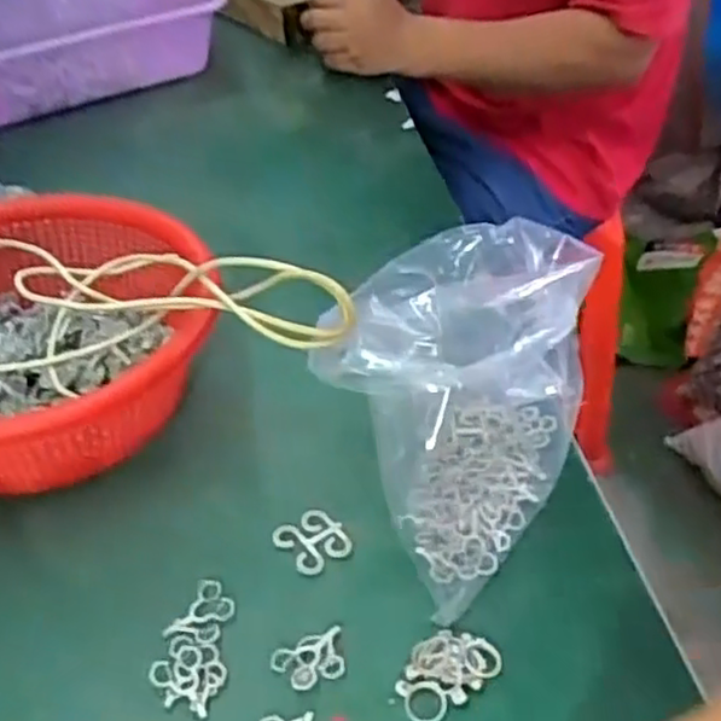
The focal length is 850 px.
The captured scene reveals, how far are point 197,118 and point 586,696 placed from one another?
657 millimetres

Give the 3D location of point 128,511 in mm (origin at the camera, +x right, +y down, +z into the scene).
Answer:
(-131, 85, 478)

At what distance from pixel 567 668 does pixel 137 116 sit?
67.3 cm

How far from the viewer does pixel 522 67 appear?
86.8cm

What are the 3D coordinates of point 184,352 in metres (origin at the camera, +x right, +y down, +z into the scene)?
(-0.095, -0.005, 0.456)

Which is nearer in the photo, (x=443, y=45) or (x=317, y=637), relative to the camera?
(x=317, y=637)

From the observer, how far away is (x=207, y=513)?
48.4 cm

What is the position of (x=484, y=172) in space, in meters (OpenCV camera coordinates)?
(0.156, -0.237, 1.071)

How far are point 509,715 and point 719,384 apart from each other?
112.6 centimetres

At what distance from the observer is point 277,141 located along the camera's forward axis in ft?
2.635

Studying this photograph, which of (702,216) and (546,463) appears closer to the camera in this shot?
(546,463)

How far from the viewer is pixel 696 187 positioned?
1614 mm

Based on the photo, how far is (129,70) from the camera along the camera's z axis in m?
0.899

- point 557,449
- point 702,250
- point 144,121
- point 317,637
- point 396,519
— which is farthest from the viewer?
point 702,250

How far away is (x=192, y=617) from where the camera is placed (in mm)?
427

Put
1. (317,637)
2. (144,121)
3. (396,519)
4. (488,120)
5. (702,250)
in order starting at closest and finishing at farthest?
(317,637), (396,519), (144,121), (488,120), (702,250)

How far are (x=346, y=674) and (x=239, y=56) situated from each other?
0.757 m

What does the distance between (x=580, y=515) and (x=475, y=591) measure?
0.279ft

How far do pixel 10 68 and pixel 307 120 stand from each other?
31.3cm

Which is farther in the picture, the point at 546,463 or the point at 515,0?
the point at 515,0

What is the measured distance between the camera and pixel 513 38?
32.85 inches

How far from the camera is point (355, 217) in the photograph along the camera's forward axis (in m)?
0.732

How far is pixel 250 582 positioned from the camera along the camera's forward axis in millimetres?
445
